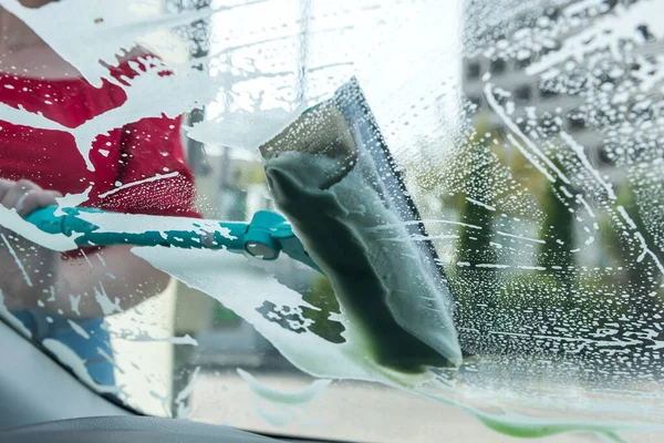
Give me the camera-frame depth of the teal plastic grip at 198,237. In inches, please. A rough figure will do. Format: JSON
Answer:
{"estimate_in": 31}
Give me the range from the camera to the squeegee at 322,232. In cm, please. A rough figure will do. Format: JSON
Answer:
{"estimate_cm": 73}
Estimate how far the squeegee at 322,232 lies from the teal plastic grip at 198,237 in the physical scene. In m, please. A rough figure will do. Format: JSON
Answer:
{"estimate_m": 0.11}
